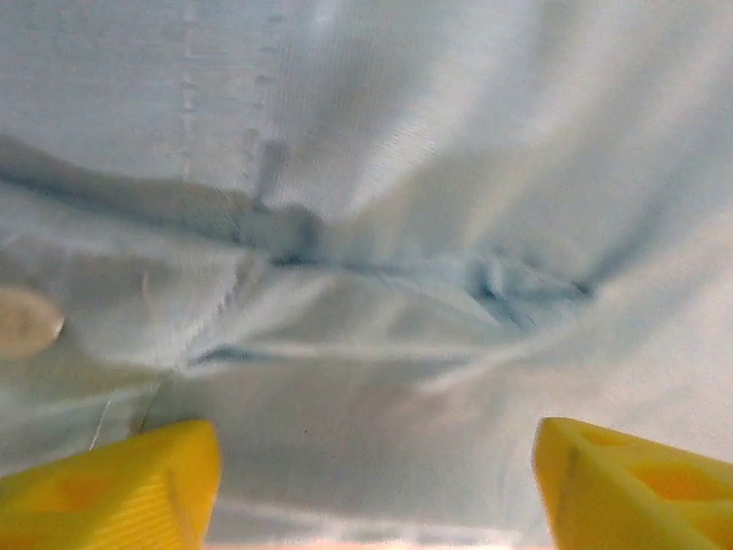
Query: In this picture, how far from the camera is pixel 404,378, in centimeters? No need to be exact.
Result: roughly 11 cm
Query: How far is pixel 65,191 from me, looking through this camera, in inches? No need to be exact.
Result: roughly 3 in
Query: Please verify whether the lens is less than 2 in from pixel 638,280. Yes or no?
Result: no
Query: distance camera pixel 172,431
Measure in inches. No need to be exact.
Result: roughly 3 in
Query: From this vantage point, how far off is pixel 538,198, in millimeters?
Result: roughly 96 mm
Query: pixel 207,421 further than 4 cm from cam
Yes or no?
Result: yes
